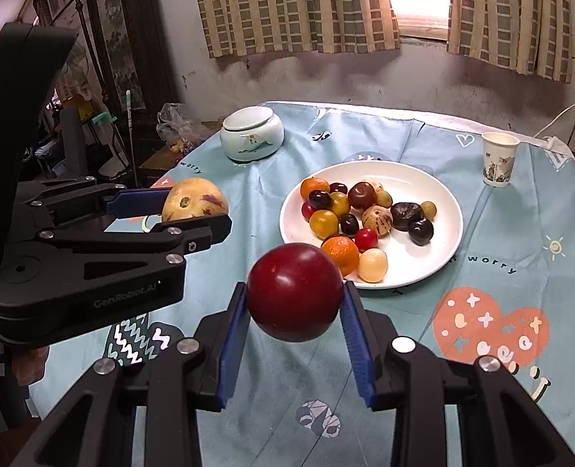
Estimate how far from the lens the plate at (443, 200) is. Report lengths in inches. Roughly 15.2 in
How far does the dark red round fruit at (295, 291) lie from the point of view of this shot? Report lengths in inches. Roughly 3.9 in
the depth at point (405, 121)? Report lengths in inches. Roughly 23.7 in
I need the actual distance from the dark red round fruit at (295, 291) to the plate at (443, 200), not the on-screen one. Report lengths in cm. Roughly 37.2 cm
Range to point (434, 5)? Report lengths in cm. Roughly 71.5 cm
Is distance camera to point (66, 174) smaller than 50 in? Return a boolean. False
